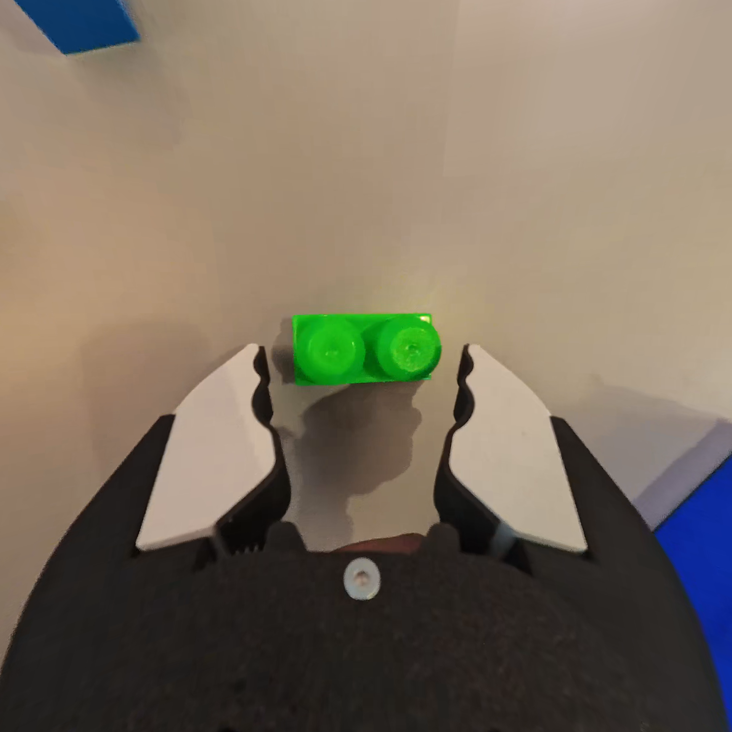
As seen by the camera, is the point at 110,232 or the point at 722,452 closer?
the point at 110,232

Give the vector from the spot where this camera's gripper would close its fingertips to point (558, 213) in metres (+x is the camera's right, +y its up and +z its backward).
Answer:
(0.105, 0.074, -0.023)

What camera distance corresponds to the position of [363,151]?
14.8 cm

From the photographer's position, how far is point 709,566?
0.167 metres

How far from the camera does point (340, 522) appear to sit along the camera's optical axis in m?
0.165

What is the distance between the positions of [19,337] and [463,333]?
20.5 centimetres

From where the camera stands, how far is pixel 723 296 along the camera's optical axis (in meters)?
0.189

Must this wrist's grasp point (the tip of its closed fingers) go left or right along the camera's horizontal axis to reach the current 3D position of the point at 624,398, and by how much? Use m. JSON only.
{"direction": "right", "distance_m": 0.157}

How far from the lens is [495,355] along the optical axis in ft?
0.558

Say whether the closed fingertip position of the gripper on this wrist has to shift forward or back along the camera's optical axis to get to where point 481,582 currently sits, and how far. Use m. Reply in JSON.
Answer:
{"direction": "back", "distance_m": 0.095}

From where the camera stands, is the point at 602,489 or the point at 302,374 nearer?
the point at 602,489

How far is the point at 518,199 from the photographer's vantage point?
16.3 cm

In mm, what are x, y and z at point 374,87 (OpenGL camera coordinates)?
(4, 132, -146)

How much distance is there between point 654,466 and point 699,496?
1.43 inches

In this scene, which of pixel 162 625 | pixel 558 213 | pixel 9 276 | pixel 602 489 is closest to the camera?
pixel 162 625

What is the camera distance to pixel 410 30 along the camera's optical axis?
0.145 meters

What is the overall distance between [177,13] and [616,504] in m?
0.231

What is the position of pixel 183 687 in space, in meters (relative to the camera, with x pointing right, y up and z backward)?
(-0.023, -0.041, -0.039)

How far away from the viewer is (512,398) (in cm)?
9.4

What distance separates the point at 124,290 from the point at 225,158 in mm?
75

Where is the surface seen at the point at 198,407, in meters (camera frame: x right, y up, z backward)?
(-0.049, -0.012, -0.089)

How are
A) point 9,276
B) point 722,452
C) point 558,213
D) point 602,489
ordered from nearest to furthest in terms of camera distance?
point 602,489 → point 9,276 → point 558,213 → point 722,452

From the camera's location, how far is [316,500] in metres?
0.162

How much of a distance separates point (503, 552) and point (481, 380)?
52 millimetres

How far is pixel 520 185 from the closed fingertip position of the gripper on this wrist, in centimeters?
12.0

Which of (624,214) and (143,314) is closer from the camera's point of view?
(143,314)
